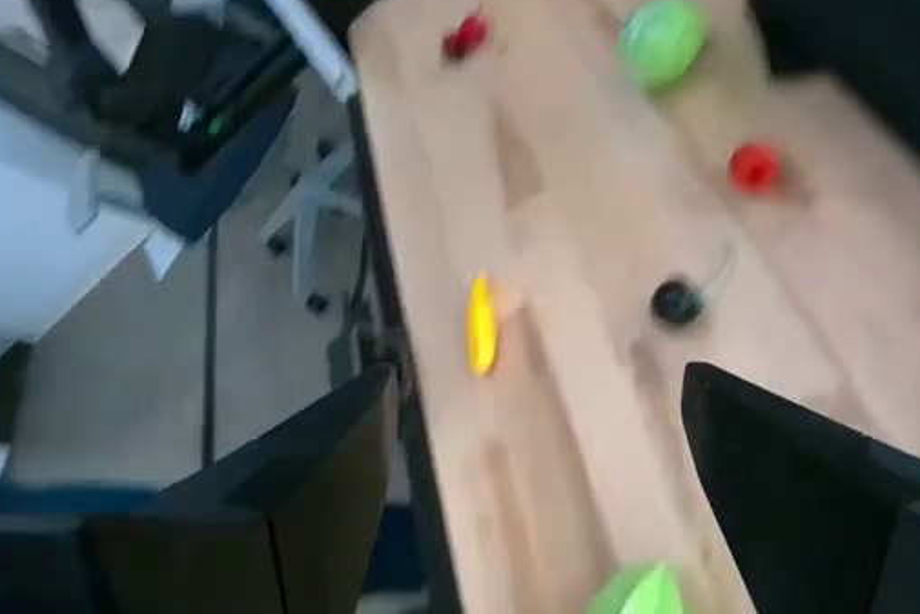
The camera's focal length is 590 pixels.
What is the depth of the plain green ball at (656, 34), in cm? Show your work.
Actual size ≈ 4.4 cm
Opposite edges: (635, 13), (689, 67)
Size in the image = √((689 - 635)² + (67 - 13)²) = 76 px
Distance from the camera = focal length · actual size / size in the image = 590 · 4.4 / 76 = 34.2 cm
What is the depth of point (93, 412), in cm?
267.4
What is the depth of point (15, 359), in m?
3.340
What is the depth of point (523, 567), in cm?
30.7
